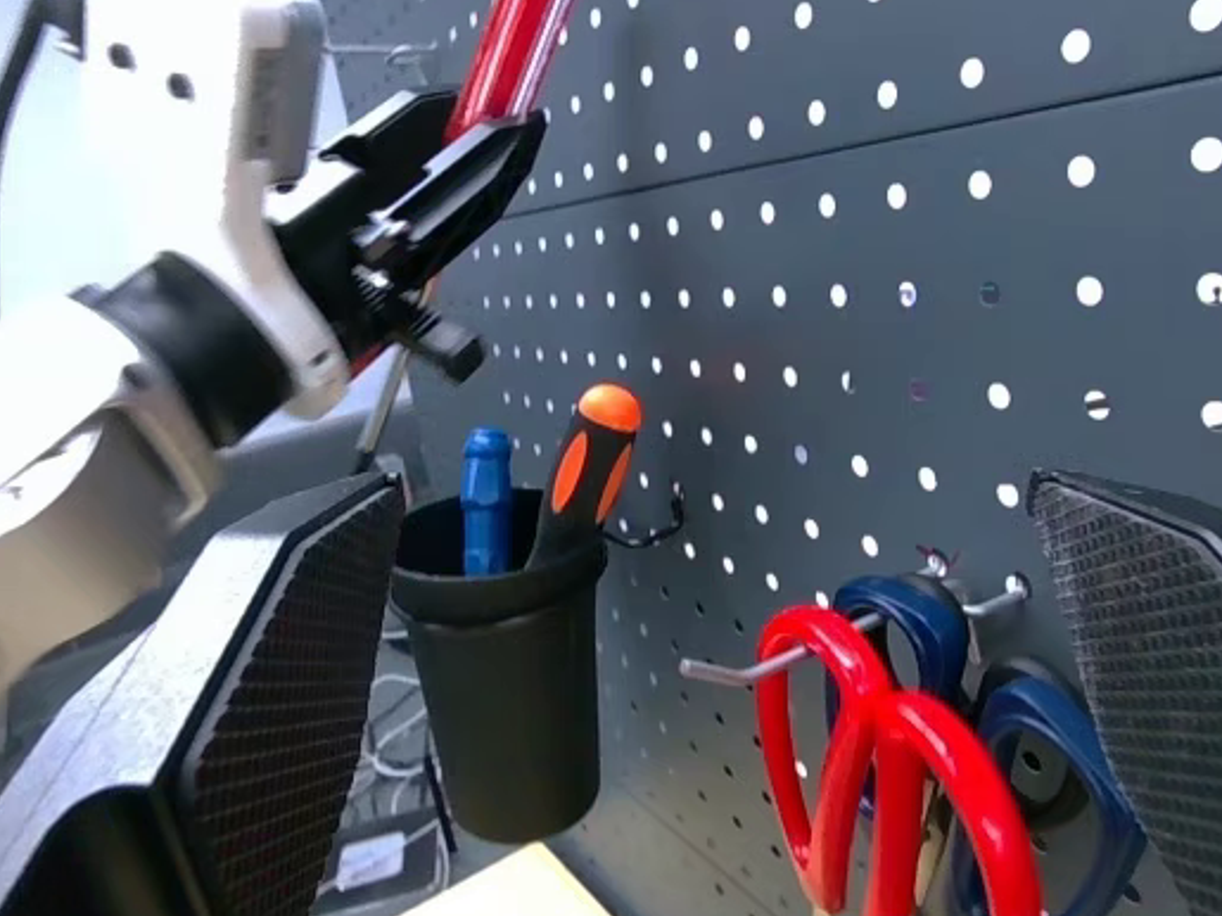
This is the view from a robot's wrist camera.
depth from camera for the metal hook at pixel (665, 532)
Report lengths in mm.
Approximately 354mm.
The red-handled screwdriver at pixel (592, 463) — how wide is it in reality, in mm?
I'd estimate 23mm.
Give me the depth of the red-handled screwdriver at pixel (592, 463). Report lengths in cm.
About 30.1cm from the camera.
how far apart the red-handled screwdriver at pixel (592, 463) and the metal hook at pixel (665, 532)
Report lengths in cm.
It's about 6.6cm.
